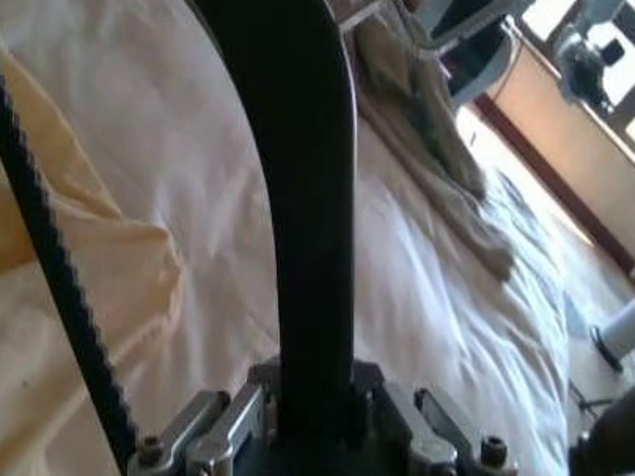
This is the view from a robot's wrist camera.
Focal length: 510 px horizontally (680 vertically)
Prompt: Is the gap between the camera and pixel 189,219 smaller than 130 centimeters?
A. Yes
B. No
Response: A

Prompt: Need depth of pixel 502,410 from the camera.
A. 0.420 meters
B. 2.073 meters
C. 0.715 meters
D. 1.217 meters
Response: C

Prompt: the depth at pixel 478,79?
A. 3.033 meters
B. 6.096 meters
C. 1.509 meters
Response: C

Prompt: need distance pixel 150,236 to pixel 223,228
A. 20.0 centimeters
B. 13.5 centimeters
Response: B

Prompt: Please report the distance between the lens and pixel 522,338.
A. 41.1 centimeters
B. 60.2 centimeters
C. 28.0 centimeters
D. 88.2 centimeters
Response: D

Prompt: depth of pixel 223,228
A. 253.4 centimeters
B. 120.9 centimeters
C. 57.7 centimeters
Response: C

